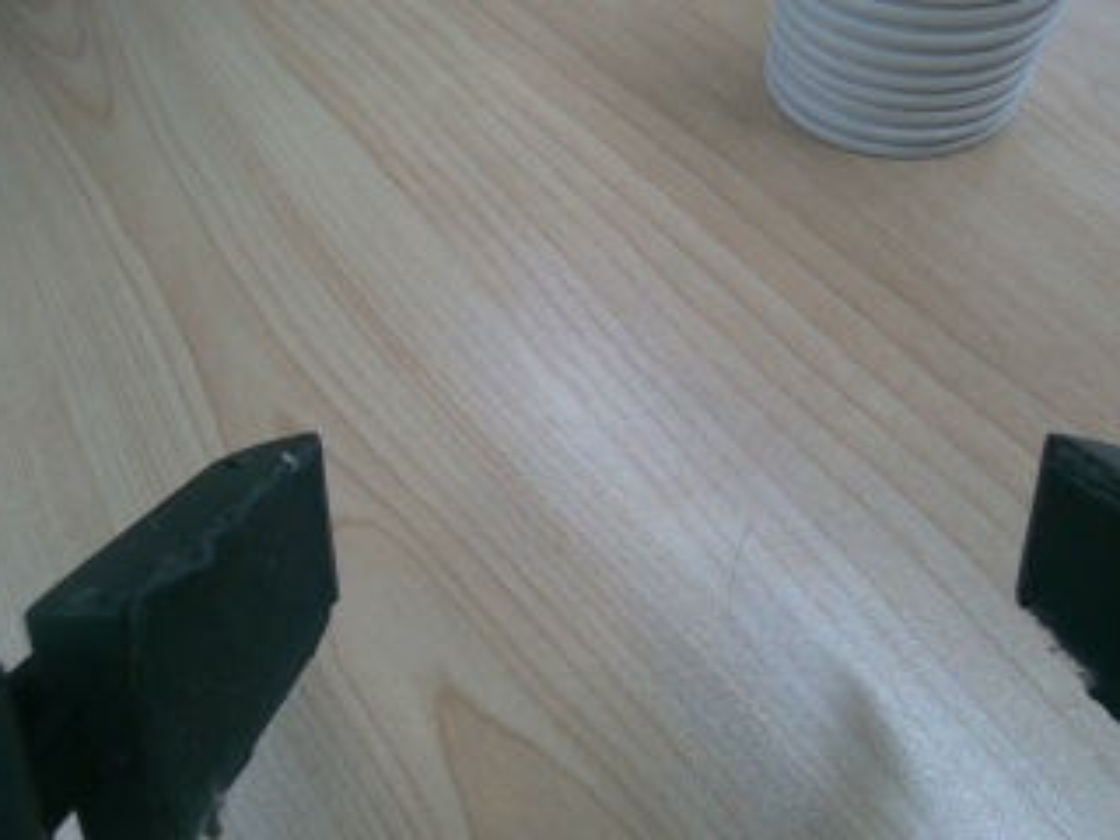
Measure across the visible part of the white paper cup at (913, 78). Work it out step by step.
Real span ~ 6.6 cm
Edges: (768, 78), (1030, 78)
Span in pixels = 1030 - 768 = 262 px
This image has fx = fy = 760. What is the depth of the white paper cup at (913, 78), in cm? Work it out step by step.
Depth = focal length * real span / span in pixels = 760 * 6.6 / 262 = 19.1 cm
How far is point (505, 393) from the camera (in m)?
0.170
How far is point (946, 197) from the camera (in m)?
0.194
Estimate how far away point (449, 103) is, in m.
0.226
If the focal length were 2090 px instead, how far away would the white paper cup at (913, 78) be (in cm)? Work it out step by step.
Depth = focal length * real span / span in pixels = 2090 * 6.6 / 262 = 52.6 cm
